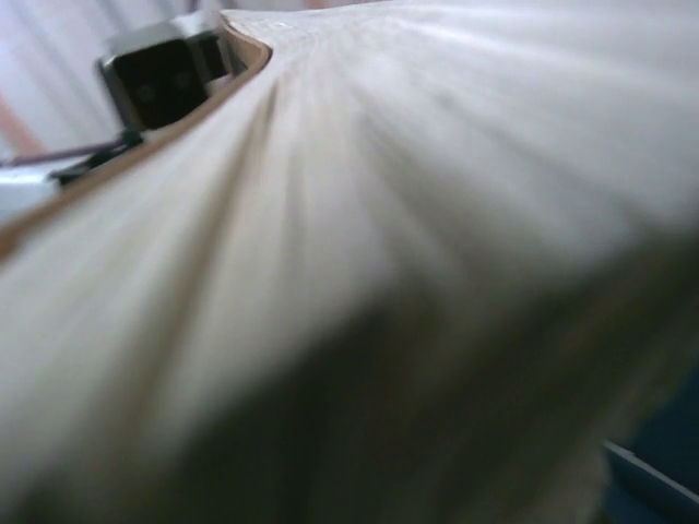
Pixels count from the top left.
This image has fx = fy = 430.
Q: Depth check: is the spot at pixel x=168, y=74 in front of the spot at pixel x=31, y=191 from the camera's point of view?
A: Yep
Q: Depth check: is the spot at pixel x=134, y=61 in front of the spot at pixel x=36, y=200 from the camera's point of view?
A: Yep
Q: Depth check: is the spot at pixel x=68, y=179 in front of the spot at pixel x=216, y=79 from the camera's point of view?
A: Nope
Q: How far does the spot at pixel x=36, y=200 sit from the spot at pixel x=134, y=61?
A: About 0.199 m
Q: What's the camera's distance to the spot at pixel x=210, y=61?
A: About 0.226 m
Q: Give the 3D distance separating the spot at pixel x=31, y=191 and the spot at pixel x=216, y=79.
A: About 0.211 m
